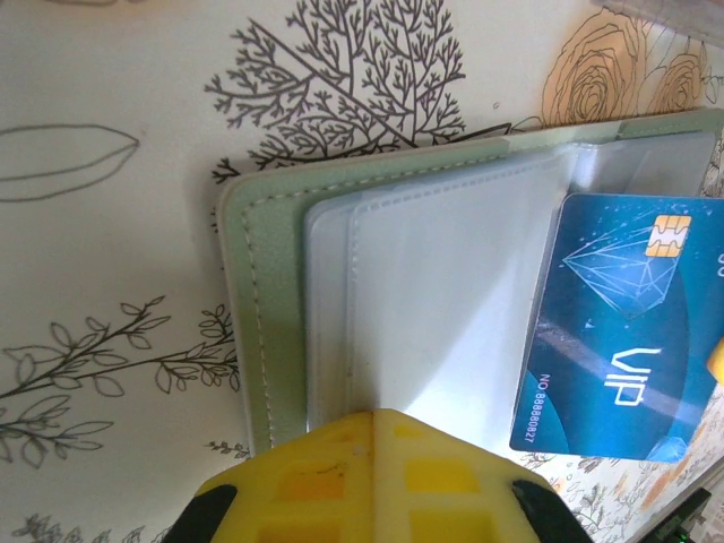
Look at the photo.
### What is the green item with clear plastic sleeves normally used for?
Holding and protecting cards or documents

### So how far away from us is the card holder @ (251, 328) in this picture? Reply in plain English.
From the lens, the card holder @ (251, 328) is about 7.4 cm away.

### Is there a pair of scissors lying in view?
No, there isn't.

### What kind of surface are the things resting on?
A pale surface with a floral and leafy print

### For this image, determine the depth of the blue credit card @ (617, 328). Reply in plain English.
The z-distance from the camera to the blue credit card @ (617, 328) is 11.5 cm.

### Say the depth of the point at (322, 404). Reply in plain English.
The camera depth at the point at (322, 404) is 8.5 cm.

